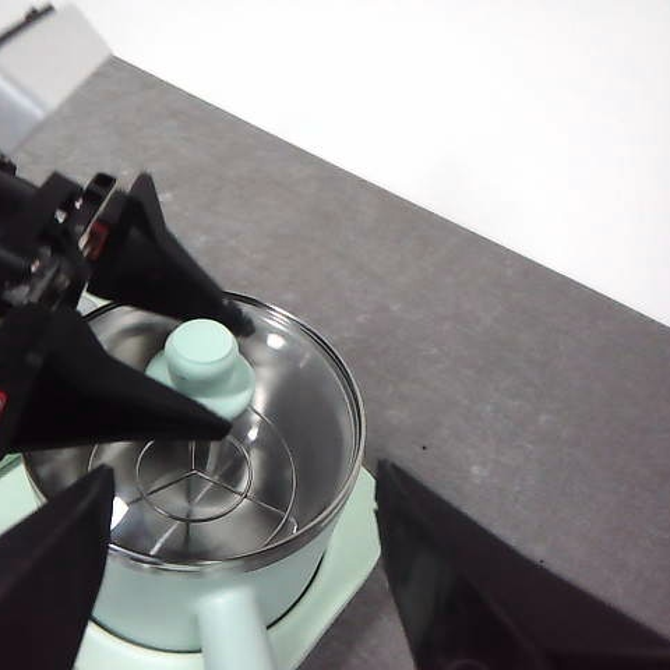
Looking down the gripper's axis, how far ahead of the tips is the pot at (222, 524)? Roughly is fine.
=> 0.14 metres
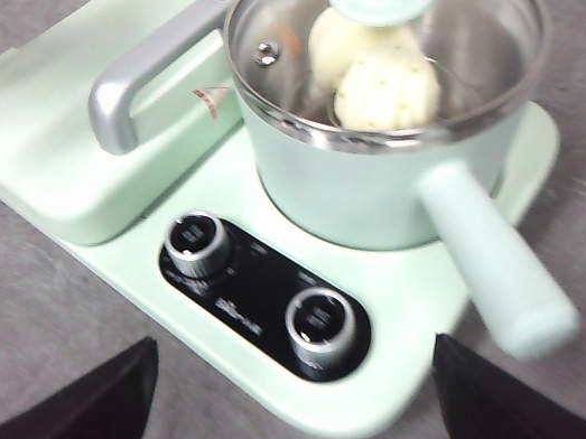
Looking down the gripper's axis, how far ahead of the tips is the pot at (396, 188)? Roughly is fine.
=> 0.12 metres
